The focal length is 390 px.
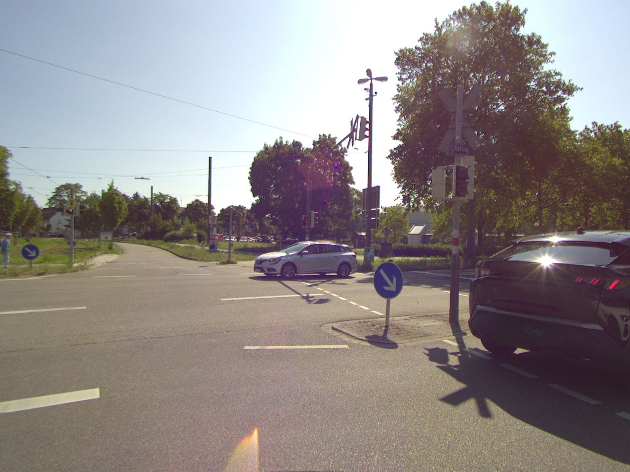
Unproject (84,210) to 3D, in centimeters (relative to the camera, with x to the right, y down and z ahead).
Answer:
(-4549, -486, 7633)

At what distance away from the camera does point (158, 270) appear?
1551 cm

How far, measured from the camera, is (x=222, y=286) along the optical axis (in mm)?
11096

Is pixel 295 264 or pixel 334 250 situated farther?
pixel 334 250

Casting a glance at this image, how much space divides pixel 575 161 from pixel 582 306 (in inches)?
1462

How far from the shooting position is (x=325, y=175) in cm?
4816

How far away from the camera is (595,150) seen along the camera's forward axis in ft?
115

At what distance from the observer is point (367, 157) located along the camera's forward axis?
24448 mm

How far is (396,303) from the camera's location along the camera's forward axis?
8782 mm

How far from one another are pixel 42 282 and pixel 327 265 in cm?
973

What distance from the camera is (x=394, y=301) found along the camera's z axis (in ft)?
30.4

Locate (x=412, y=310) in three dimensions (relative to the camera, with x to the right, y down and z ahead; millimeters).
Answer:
(1988, 1466, 7957)

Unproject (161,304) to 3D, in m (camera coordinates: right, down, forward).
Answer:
(-3.21, 1.37, 8.07)

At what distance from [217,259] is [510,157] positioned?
62.2ft

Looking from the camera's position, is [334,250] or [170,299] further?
[334,250]

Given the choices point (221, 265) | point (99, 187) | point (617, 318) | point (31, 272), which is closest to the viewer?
point (617, 318)

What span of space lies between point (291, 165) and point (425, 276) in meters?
26.6

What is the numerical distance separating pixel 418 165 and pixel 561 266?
977 inches

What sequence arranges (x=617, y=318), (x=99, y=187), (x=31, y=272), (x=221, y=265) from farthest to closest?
(x=99, y=187), (x=221, y=265), (x=31, y=272), (x=617, y=318)

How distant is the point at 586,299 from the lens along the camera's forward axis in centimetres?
331

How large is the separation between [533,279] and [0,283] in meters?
13.0

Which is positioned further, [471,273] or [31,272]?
[31,272]

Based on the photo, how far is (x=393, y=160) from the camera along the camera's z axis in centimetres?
2754
